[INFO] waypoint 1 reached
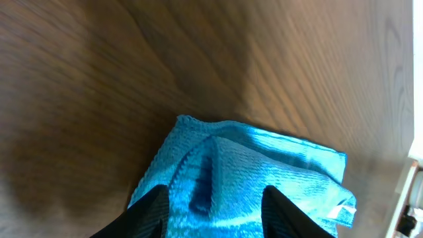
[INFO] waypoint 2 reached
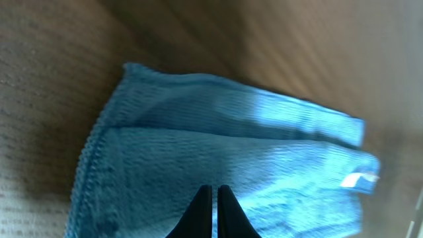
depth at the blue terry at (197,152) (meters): 0.123
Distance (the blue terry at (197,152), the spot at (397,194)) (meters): 0.565
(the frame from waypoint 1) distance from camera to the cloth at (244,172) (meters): 0.124
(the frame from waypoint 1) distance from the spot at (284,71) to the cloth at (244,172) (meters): 0.087
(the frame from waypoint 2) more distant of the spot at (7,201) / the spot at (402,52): spot at (402,52)
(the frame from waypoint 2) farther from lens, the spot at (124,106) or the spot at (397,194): spot at (397,194)
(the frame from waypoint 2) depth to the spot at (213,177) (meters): 0.130
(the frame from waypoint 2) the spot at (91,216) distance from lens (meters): 0.097
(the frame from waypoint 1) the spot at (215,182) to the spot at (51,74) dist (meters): 0.085
